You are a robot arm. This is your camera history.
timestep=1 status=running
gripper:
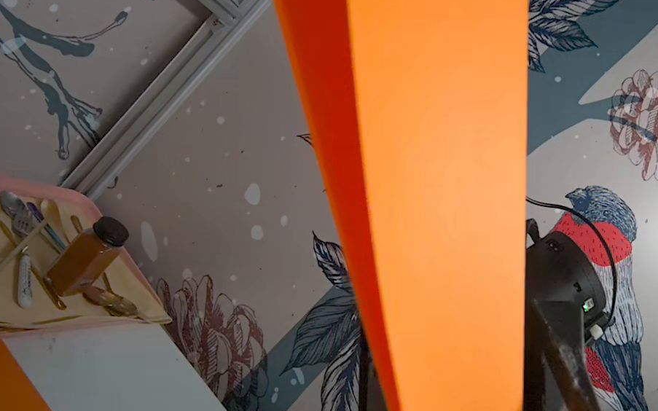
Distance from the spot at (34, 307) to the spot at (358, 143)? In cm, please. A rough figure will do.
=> 73
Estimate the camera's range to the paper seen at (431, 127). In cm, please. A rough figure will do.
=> 7
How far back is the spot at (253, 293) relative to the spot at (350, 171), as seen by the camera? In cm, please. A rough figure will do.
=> 80
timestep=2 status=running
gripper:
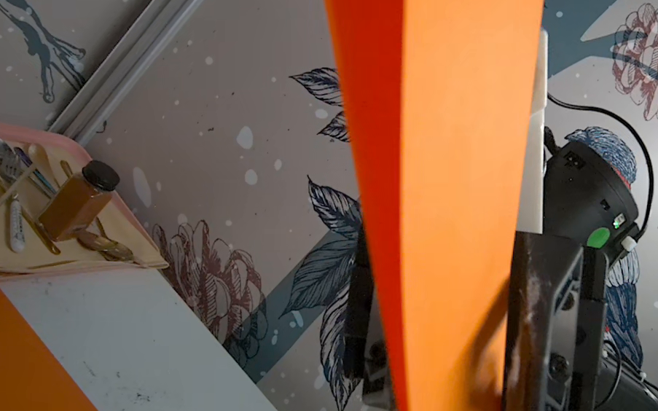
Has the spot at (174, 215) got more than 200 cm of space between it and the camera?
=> No
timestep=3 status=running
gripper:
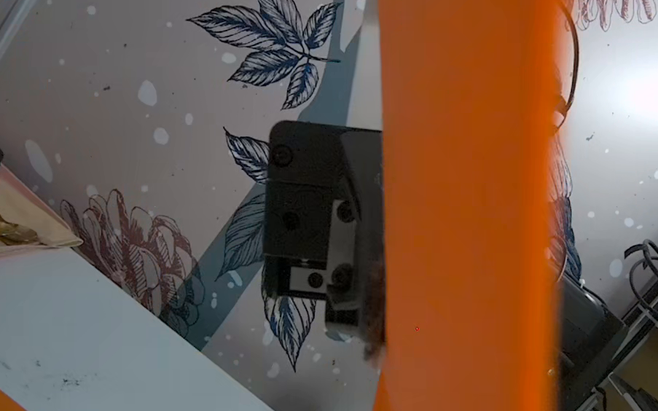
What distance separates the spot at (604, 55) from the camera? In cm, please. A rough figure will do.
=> 66
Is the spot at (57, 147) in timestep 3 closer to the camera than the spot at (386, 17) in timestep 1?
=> No
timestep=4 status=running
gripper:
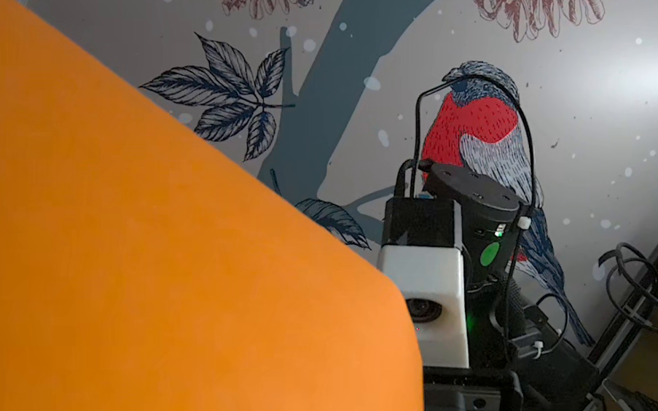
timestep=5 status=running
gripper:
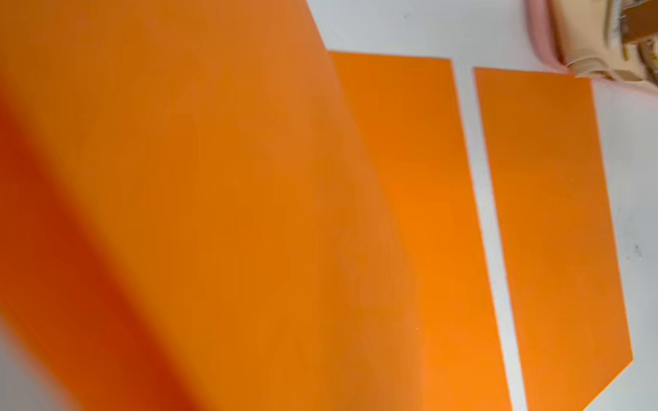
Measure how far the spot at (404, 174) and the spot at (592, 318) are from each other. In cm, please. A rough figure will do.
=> 27
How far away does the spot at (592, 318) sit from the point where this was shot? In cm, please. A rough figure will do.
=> 44
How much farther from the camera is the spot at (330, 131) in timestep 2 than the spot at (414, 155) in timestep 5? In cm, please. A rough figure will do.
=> 50
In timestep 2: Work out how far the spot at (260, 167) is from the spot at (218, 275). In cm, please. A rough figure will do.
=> 19
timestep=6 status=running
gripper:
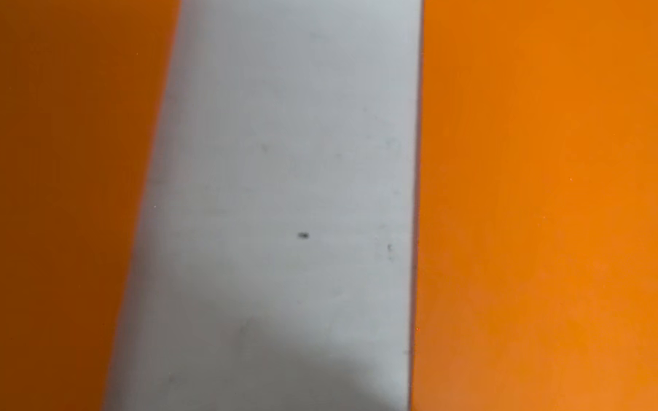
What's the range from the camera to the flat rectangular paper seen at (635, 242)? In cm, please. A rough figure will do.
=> 11
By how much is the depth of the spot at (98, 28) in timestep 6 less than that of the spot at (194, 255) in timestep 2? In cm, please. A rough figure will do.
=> 83
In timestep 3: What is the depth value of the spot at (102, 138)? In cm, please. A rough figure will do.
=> 84
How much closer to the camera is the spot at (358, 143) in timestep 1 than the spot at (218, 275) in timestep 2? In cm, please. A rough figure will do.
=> 82
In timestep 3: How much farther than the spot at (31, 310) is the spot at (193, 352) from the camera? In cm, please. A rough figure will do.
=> 11
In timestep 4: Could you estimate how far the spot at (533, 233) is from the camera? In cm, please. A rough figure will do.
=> 71
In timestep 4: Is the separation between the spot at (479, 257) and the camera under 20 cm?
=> No
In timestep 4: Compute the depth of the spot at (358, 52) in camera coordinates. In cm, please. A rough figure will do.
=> 73
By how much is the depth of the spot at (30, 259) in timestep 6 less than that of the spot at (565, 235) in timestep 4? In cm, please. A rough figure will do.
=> 63
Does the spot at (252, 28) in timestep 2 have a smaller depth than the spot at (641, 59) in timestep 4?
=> No
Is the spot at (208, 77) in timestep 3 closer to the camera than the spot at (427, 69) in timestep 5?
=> No
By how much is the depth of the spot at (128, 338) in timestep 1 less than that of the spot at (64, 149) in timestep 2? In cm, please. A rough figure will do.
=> 12
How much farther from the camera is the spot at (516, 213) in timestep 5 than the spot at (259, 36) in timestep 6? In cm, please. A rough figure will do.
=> 30
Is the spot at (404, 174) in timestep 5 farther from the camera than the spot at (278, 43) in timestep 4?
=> No
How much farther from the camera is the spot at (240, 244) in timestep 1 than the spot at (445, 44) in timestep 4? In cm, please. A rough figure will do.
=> 18
